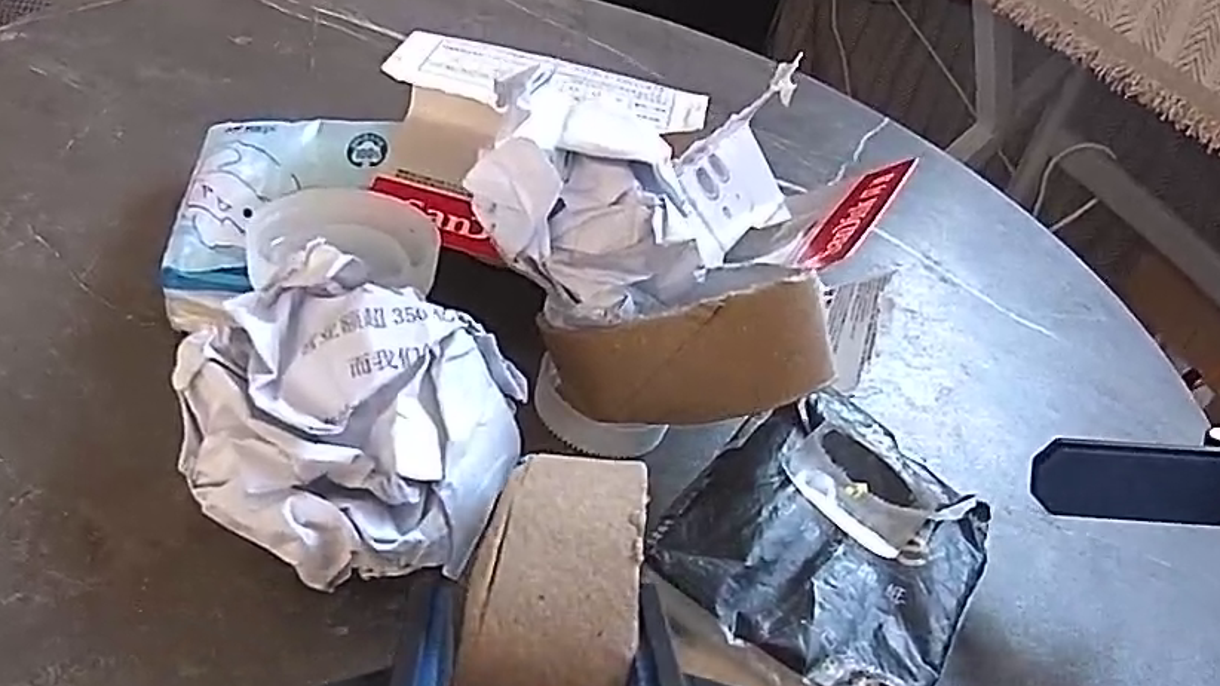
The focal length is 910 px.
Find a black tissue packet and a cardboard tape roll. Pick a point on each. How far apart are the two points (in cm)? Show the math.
Black tissue packet: pixel (833, 551), depth ≈ 15.4 cm
Cardboard tape roll: pixel (552, 578), depth ≈ 11.1 cm
Gap in the image plane ≈ 5.1 cm
Depth gap = 15.4 - 11.1 = 4.3 cm
Distance = sqrt(gap in the image plane^2 + depth gap^2) = sqrt(5.1^2 + 4.3^2) = 6.7 cm
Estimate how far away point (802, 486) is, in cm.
16.4
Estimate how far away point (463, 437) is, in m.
0.146
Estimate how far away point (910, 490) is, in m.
0.167
